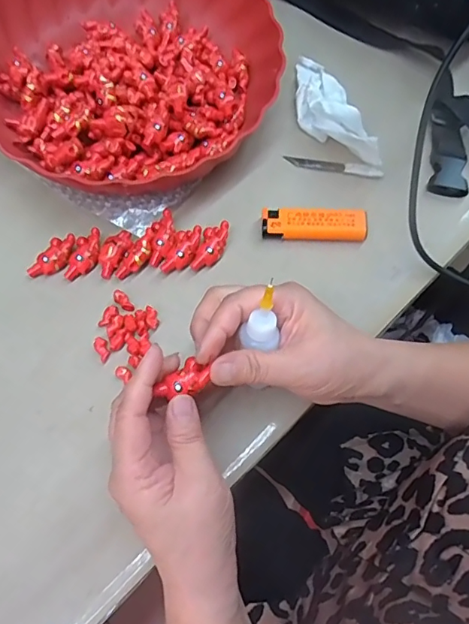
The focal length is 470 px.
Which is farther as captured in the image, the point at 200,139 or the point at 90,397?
the point at 200,139

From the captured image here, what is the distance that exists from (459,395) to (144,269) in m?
0.243

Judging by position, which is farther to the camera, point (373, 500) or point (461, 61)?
point (461, 61)

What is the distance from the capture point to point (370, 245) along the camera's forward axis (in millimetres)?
378

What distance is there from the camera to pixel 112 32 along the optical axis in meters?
0.441

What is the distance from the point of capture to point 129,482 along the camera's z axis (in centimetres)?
24.1

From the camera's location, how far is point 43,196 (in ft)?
1.284

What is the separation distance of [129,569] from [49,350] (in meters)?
0.161

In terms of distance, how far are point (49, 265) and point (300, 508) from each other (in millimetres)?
342

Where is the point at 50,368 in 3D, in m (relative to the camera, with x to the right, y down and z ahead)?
(-0.131, 0.041, 0.338)

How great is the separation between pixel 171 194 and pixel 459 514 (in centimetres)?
29.5

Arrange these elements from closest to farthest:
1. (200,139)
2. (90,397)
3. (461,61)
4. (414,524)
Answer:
1. (414,524)
2. (90,397)
3. (200,139)
4. (461,61)

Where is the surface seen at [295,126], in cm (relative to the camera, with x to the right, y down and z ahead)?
(5.3, -15.9, 43.0)

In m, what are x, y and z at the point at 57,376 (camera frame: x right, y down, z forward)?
(-0.126, 0.047, 0.335)

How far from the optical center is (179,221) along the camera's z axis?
384 mm

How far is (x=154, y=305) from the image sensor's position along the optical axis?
14.28 inches

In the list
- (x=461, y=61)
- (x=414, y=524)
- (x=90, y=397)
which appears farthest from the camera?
(x=461, y=61)

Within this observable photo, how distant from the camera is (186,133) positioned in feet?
1.305

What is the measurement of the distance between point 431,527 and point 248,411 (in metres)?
0.143

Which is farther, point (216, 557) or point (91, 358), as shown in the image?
point (91, 358)

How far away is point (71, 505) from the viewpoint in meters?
0.300

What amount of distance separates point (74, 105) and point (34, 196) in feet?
0.262

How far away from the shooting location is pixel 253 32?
42.6 cm
